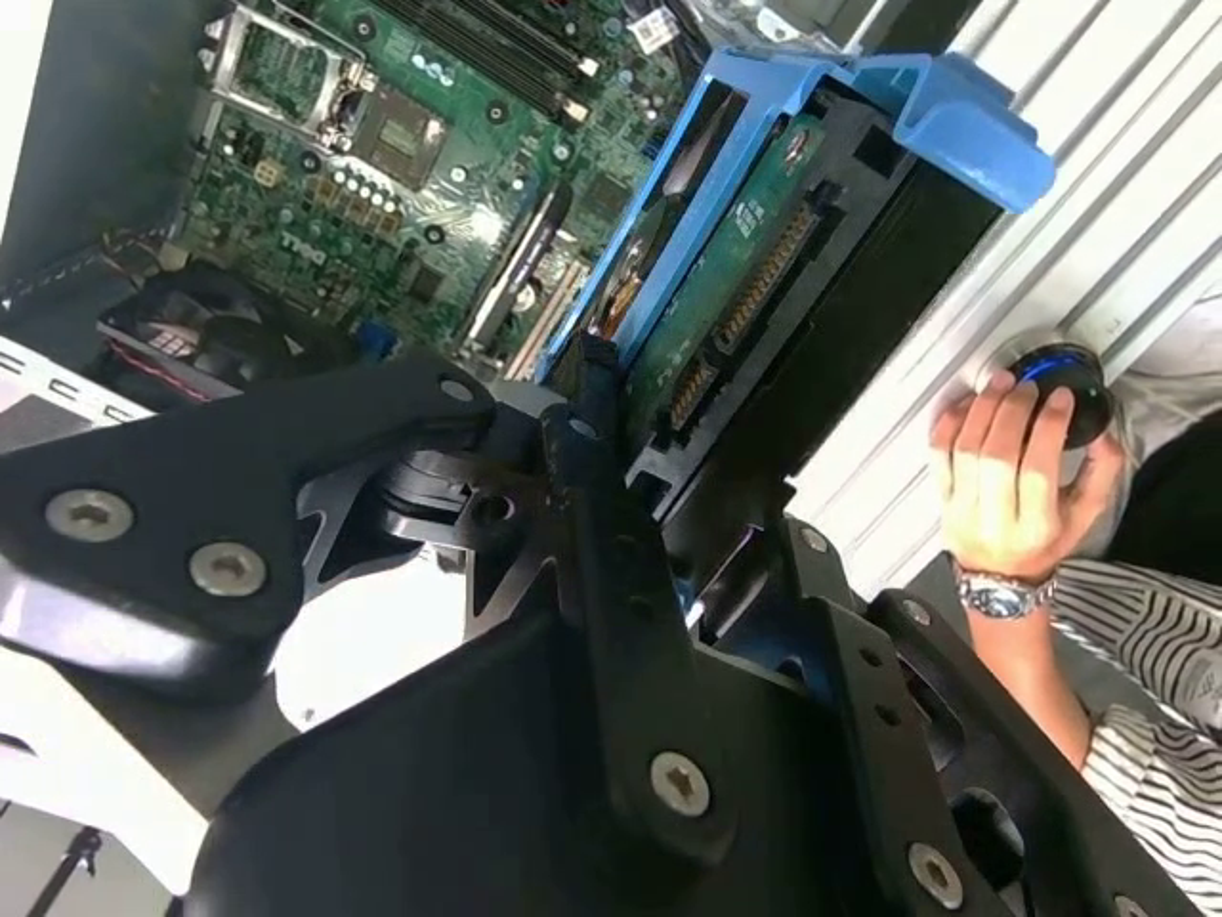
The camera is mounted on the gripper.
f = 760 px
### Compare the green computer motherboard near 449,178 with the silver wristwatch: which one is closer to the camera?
green computer motherboard

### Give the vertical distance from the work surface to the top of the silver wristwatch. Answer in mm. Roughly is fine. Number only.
46

